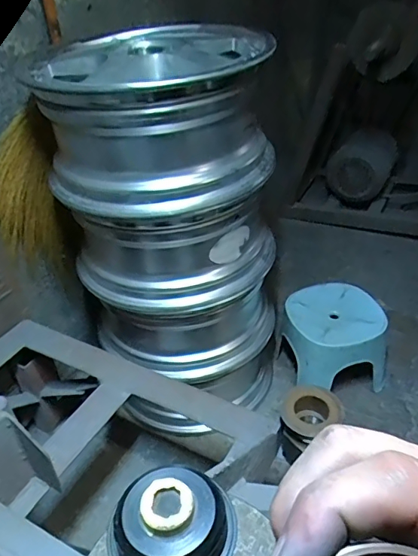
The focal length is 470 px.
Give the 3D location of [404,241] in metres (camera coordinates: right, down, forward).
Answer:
(0.639, -0.120, 1.520)

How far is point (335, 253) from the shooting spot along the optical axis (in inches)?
59.12

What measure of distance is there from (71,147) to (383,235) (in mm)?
1119

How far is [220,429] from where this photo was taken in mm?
759

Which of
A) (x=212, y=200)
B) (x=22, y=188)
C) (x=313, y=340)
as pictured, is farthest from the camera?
(x=313, y=340)

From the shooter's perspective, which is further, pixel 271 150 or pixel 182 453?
pixel 182 453

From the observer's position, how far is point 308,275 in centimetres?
147.7

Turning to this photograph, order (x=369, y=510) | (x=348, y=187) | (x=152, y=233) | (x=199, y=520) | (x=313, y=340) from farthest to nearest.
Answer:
(x=348, y=187)
(x=313, y=340)
(x=152, y=233)
(x=199, y=520)
(x=369, y=510)

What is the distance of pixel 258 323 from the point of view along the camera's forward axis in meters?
1.048

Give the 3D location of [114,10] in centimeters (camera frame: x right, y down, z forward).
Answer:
(-20.7, -58.4, 103.4)

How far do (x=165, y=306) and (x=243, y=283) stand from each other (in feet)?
0.514

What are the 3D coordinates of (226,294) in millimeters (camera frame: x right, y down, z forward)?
(33, 32, 881)

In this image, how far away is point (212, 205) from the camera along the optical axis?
74.9cm

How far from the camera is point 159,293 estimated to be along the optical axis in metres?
0.868

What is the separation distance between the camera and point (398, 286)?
4.512 feet

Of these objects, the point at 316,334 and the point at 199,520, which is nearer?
the point at 199,520

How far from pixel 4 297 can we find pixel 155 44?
569 mm

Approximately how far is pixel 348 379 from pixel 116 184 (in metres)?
0.695

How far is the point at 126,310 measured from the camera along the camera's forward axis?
34.84 inches

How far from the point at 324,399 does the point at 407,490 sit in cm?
57.6

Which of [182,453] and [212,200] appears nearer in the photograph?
[212,200]

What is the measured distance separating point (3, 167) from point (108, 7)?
0.434 m

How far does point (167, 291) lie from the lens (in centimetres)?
86.6
